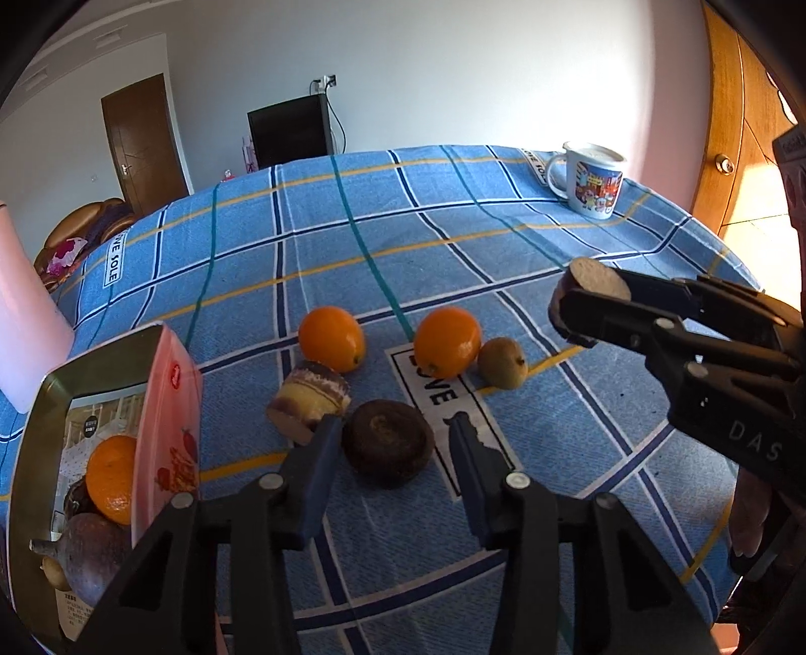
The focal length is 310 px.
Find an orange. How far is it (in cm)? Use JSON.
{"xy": [449, 335], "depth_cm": 15.2}
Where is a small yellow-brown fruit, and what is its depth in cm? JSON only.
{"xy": [502, 362], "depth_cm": 14.6}
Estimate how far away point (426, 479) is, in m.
0.126
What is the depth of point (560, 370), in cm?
16.4
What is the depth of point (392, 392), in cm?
16.0
